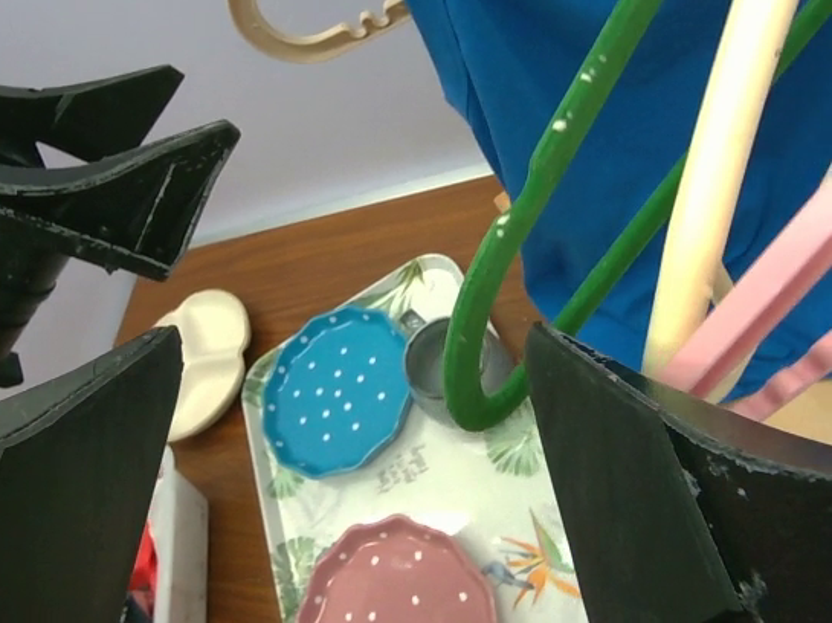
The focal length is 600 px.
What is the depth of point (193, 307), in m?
0.85
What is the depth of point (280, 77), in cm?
70.6
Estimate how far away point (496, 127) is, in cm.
37.3
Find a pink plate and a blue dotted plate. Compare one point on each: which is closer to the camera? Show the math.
Pink plate: pixel (393, 570), depth ≈ 53.5 cm
Blue dotted plate: pixel (335, 394), depth ≈ 66.5 cm
Depths: 53.5 < 66.5
Answer: pink plate
